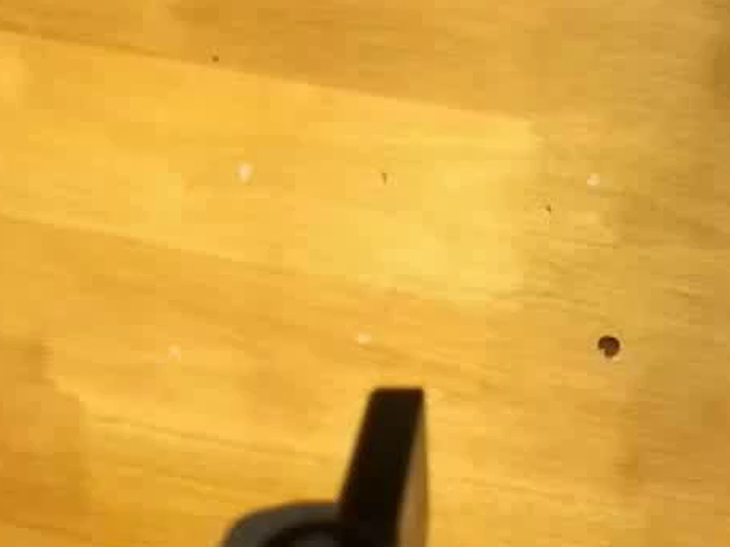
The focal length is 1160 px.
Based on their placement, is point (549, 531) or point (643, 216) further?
point (549, 531)

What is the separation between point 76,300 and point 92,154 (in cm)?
6.7

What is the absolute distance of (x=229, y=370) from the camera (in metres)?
0.52

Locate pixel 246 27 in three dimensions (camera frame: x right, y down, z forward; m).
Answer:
(-0.044, -0.095, 0.473)

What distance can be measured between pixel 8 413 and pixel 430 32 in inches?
10.59

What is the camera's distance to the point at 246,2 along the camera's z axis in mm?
470

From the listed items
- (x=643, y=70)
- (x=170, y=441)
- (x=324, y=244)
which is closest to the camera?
(x=643, y=70)

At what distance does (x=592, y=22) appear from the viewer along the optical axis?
429 mm

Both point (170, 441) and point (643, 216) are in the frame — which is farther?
point (170, 441)

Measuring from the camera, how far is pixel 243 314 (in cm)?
51.0

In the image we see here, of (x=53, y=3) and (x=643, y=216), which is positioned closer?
(x=643, y=216)

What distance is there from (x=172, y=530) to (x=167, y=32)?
22.6 centimetres

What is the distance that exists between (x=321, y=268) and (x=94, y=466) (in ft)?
0.51

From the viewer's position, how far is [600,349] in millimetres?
463

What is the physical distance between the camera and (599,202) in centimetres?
44.6

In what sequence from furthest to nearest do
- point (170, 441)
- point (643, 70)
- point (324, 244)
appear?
1. point (170, 441)
2. point (324, 244)
3. point (643, 70)

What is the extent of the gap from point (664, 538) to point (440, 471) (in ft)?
0.33

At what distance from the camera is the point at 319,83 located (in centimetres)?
46.9

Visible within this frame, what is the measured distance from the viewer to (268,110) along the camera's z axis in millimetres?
479

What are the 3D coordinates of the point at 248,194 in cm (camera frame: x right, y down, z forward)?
(-4.6, -3.2, 49.3)

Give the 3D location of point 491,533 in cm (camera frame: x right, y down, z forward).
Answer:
(5.5, 11.4, 50.3)

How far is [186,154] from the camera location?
1.629ft

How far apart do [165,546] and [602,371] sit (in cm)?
22.8
